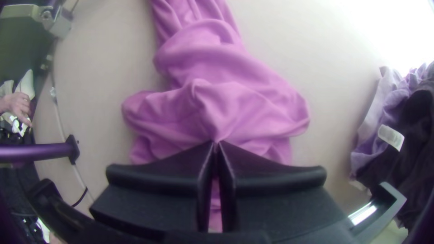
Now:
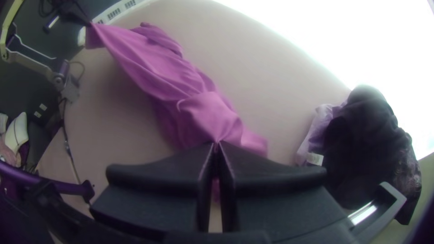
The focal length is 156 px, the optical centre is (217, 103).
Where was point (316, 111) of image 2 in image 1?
[380, 72]
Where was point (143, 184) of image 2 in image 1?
on the gripper
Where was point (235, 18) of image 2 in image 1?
out of view
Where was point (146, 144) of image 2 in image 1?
[145, 79]
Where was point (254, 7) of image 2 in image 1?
out of view
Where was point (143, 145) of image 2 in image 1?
[141, 80]
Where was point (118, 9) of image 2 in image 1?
out of view
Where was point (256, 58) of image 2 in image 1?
out of view
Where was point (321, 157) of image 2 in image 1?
[402, 138]
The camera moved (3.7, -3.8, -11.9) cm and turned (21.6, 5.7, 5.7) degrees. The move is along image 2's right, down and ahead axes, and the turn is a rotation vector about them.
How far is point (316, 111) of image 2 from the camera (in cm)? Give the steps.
In image 1: (380, 72)
Lens distortion: too large to triangulate
Depth ≈ 31.5 cm
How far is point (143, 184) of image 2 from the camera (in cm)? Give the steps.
In image 1: it moves with the camera, so can't triangulate
Depth ≈ 3.6 cm
